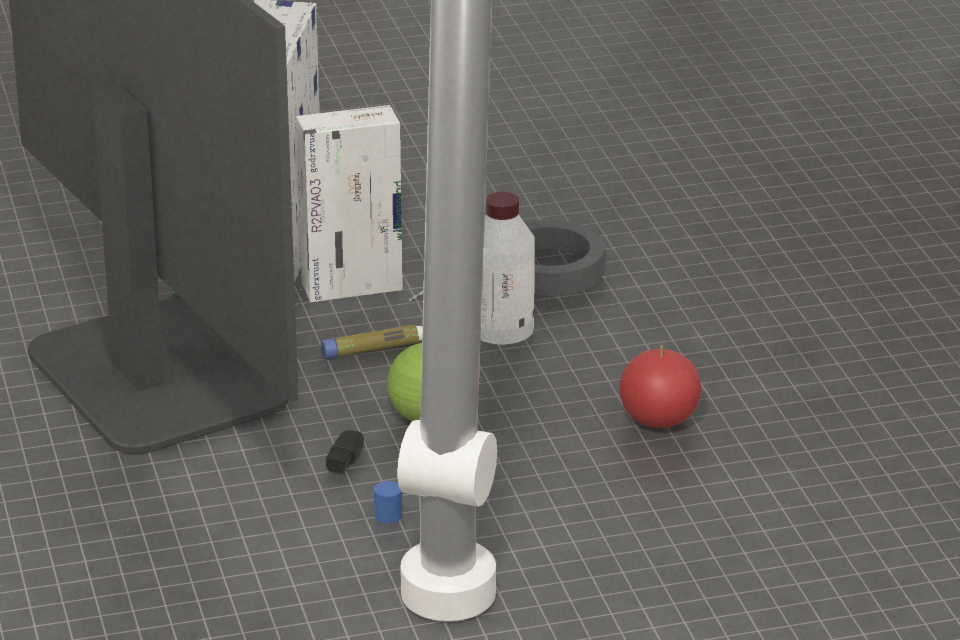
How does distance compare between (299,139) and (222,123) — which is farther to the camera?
(299,139)

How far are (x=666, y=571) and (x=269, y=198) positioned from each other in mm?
441

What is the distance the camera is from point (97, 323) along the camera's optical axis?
2.732 metres

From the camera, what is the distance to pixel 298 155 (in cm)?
274.2

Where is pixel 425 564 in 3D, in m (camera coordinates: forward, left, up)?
(2.347, 0.043, -0.193)

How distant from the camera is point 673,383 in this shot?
2.557 meters

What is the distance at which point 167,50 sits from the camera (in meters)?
2.436

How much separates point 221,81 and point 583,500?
469 mm

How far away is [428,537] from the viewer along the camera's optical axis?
91.70 inches

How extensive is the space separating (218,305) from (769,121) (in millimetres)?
838

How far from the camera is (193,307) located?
2.536m

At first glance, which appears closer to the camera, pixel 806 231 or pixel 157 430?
pixel 157 430

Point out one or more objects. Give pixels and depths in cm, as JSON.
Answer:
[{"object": "monitor", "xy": [169, 207], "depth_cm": 252.3}, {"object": "cap", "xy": [388, 502], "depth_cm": 245.7}]

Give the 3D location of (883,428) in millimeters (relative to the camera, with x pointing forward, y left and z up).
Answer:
(2595, -352, -95)

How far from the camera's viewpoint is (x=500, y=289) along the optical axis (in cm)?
269.0

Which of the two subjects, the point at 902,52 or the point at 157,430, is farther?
the point at 902,52

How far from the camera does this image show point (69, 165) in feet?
8.884

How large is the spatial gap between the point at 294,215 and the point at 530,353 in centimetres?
26.9
